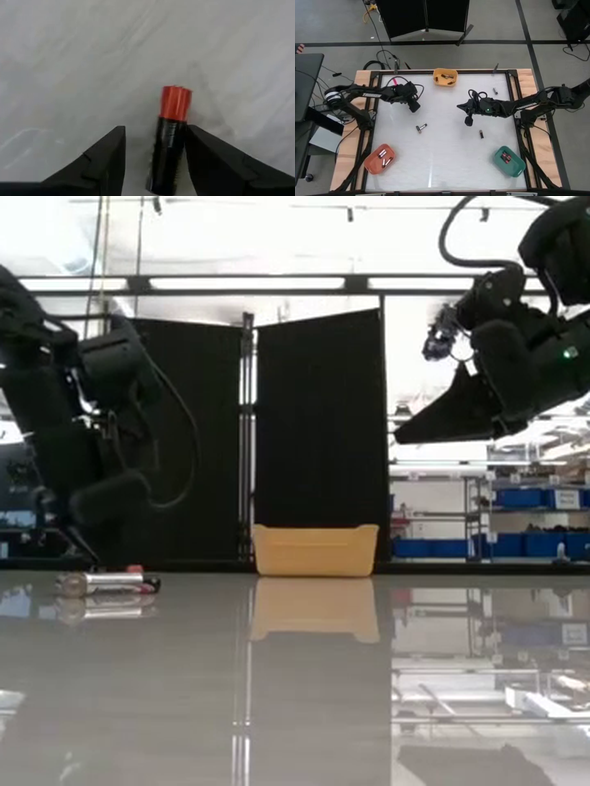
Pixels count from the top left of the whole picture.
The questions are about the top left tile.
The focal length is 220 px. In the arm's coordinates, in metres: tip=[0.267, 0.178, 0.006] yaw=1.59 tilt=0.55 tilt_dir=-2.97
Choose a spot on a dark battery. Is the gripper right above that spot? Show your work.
Dark battery: at (169, 142)
Going straight down, the gripper lands at: (153, 136)
Offset right in the image ≈ 0.007 m
Offset up in the image ≈ -0.004 m
Image right, in the arm's axes = (cos(yaw), sin(yaw)) = (cos(1.59), sin(1.59)) = (-0.019, 1.000)
Image up, in the arm's axes = (-sin(yaw), cos(yaw)) = (-1.000, -0.019)
Move = offset right × image right + offset up × image up = 0.007 × (-0.019, 1.000) + (-0.004) × (-1.000, -0.019) = (0.004, 0.007) m
Target = tip + move = (0.267, 0.178) + (0.004, 0.007) = (0.271, 0.185) m
Length of the move = √(0.004² + 0.007²) = 0.008 m
Lined up (within 0.02 m)? 0.008 < 0.02, so yes
